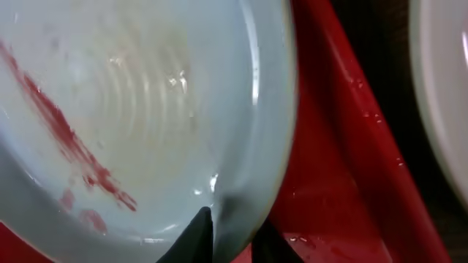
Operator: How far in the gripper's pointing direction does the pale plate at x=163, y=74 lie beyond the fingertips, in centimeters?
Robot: 2.5 centimeters.
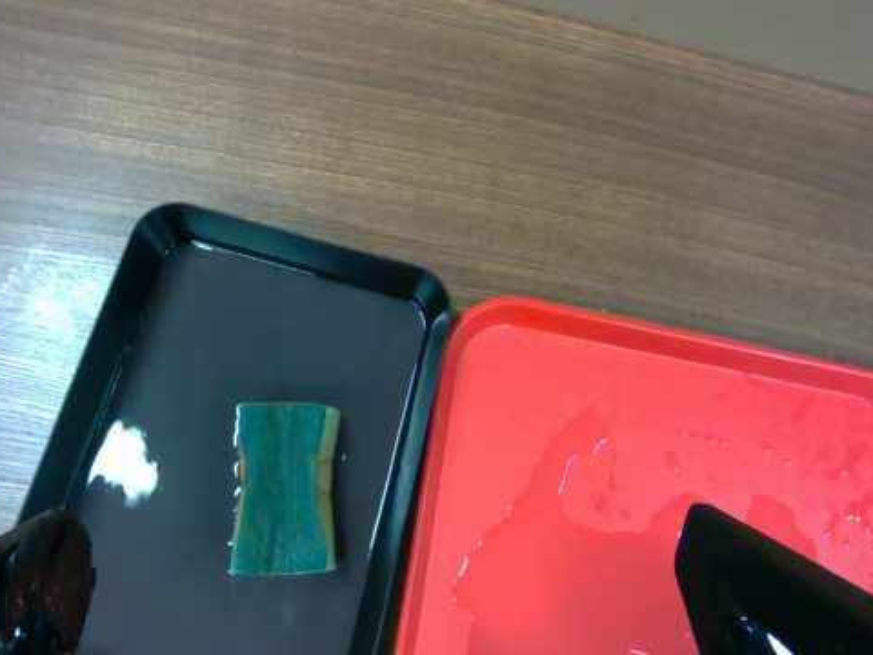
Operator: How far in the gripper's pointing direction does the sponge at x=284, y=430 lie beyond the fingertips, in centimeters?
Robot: 19.6 centimeters.
